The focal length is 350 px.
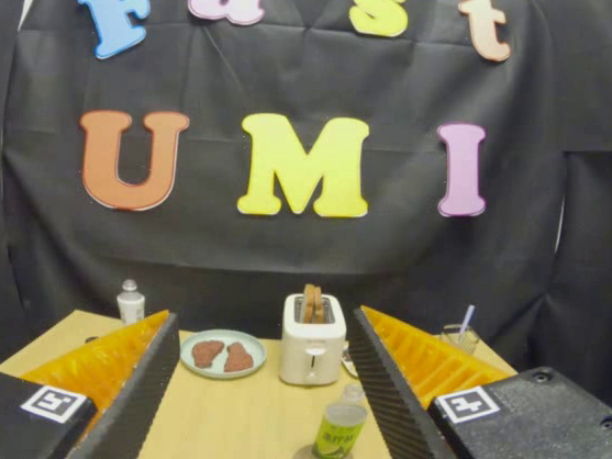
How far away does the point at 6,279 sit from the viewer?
0.759 m

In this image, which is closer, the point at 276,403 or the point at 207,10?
the point at 276,403

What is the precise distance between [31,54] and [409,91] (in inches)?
44.25

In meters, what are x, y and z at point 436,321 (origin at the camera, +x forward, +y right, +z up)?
(0.998, 0.401, -0.331)

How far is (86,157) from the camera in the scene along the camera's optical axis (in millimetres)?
806

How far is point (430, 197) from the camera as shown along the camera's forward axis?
3.041 ft

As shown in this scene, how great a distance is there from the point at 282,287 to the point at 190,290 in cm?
24.4

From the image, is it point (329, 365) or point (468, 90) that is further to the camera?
point (468, 90)

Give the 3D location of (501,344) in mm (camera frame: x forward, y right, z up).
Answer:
(1047, 698, -493)

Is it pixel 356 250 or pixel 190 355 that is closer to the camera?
pixel 190 355

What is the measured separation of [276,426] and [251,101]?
2.802ft

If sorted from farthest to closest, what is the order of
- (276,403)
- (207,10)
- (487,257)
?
1. (487,257)
2. (207,10)
3. (276,403)

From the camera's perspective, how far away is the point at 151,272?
877 mm

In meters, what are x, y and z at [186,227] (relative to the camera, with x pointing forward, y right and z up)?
(0.874, -0.305, -0.001)

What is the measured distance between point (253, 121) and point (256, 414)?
2.556 ft

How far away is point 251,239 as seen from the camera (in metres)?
0.900

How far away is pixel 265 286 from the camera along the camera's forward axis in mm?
917

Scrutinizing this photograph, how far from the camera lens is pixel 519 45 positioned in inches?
34.89

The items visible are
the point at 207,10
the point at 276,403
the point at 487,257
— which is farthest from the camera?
the point at 487,257

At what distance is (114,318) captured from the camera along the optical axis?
0.869 metres

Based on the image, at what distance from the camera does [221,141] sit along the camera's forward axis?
0.855m

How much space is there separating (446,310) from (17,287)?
1305mm

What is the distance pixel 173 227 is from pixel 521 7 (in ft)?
4.896
